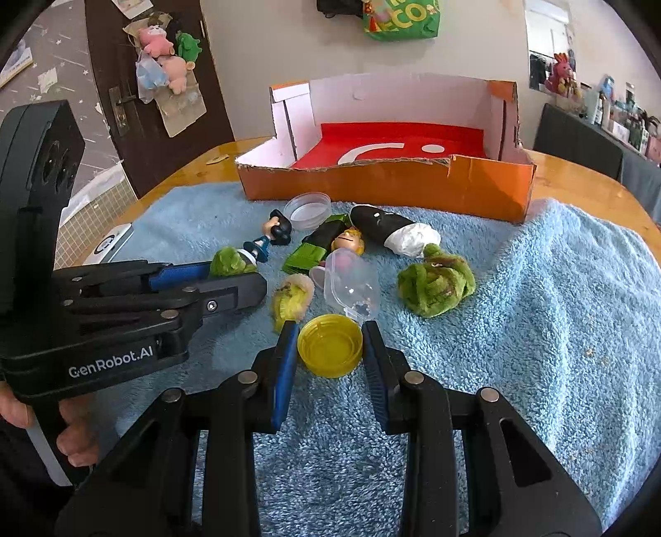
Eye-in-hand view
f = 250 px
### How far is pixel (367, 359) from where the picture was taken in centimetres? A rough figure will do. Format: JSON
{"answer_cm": 10}

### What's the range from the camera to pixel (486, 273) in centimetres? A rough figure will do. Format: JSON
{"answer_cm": 14}

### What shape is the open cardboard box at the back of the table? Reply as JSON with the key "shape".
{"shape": "rectangular"}

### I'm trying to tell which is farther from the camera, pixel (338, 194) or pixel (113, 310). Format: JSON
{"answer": "pixel (338, 194)"}

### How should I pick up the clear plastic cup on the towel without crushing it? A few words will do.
Gently, with a light squeeze

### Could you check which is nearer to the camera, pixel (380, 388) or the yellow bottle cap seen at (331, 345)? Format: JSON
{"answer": "pixel (380, 388)"}

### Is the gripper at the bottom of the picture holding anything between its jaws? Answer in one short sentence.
No, its jaws are open, with their tips close to a yellow lid.

